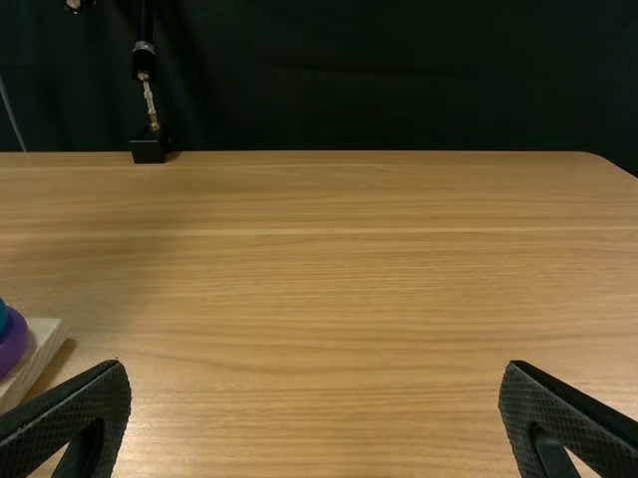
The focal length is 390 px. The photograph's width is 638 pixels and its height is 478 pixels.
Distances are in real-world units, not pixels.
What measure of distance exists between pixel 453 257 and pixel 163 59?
56.9 cm

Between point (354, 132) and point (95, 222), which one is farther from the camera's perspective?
point (354, 132)

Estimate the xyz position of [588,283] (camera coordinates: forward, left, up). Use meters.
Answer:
(0.350, -0.252, -0.039)

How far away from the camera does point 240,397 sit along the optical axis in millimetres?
255

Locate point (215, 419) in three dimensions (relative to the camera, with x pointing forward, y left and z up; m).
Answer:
(0.242, 0.061, -0.113)

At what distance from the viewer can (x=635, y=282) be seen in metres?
0.352

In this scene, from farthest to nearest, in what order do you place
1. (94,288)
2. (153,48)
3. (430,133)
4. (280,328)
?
(430,133) > (153,48) > (94,288) > (280,328)

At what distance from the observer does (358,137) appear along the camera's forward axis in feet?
2.339

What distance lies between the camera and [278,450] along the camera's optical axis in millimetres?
226

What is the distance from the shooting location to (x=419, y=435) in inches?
9.21

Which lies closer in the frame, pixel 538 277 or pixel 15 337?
pixel 15 337

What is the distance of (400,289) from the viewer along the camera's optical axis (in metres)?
0.343

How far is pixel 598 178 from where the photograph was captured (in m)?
0.529

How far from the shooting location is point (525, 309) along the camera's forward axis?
1.060 feet

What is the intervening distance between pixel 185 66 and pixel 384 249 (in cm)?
49.2

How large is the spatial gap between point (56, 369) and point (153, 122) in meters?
0.418

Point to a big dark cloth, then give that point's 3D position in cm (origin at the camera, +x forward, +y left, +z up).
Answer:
(399,80), at (65.7, -14.7, 27.4)
